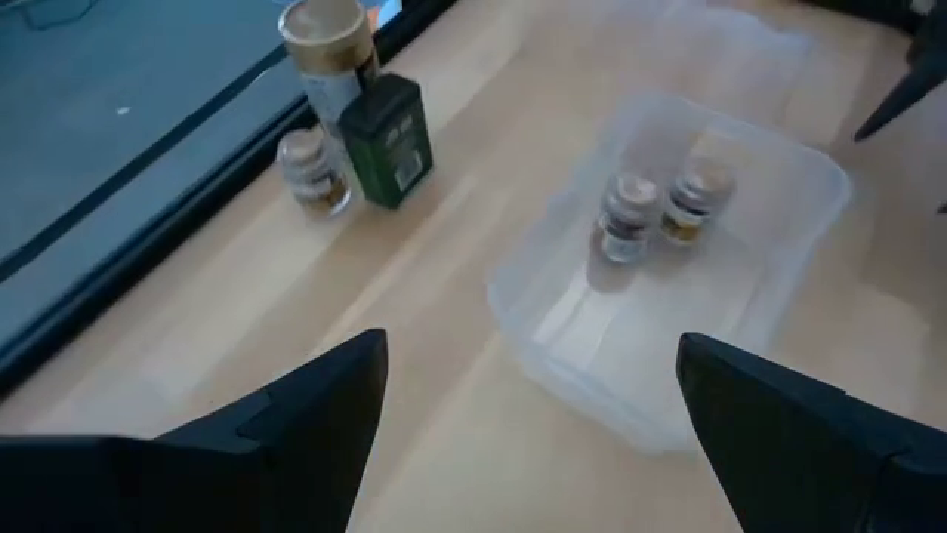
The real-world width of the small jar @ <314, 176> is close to 0.036 metres.
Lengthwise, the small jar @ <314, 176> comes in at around 0.065 metres.
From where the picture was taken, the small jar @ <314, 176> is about 0.340 metres away.
